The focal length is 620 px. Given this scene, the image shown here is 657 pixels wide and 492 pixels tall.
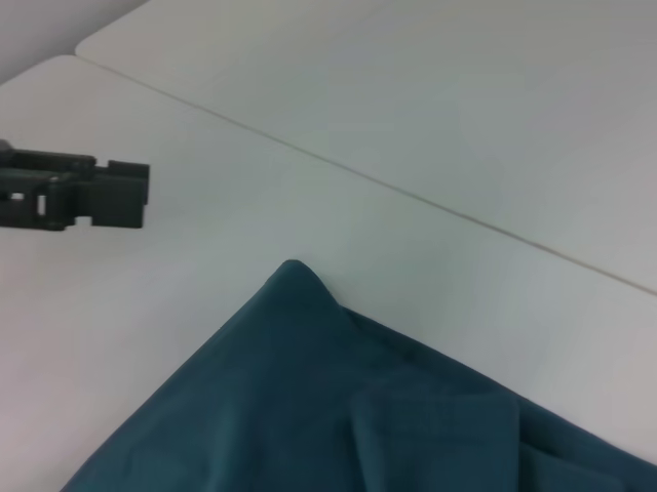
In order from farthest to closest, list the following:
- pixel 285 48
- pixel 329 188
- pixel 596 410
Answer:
pixel 285 48 → pixel 329 188 → pixel 596 410

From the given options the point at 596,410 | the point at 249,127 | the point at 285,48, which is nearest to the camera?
the point at 596,410

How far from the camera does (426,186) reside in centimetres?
45.3

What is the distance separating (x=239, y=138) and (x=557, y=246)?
278 millimetres

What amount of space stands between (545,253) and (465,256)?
49 millimetres

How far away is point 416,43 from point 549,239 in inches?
10.84

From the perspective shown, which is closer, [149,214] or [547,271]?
[547,271]

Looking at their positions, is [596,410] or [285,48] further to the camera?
[285,48]

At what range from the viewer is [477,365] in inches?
13.62

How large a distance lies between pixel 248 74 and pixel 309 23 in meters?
0.102

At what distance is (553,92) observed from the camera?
19.84 inches

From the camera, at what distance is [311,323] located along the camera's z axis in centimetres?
38.1

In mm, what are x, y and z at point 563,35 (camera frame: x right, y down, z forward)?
(203, -190, 559)

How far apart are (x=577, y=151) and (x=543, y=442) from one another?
230 mm

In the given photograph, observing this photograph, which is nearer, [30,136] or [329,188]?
[329,188]

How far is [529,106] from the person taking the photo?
49.7 centimetres

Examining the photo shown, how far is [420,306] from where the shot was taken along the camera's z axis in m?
0.380

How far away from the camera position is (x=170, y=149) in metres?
0.545

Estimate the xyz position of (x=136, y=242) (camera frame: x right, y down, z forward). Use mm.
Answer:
(-149, -4, 469)

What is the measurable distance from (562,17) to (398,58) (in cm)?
15.4

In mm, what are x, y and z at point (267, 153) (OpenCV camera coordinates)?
(-56, -78, 512)

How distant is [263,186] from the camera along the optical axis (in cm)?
48.3

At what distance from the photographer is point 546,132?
18.54 inches
